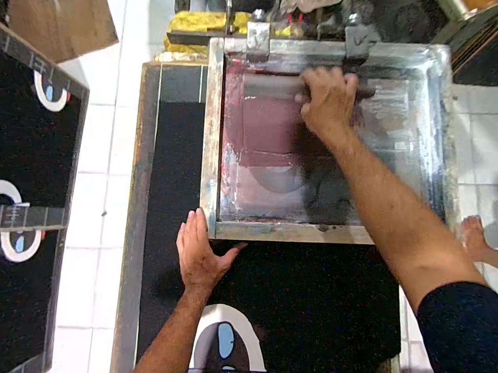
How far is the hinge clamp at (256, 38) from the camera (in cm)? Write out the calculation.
Edges: (258, 9), (257, 62)
True size ≈ 12.8 cm
Size in pixels = √((258 − 257)² + (62 − 9)²) = 53 px
Focal length ≈ 240 px
Depth = focal length × true size / size in pixels = 240 × 12.8 / 53 = 58.0 cm
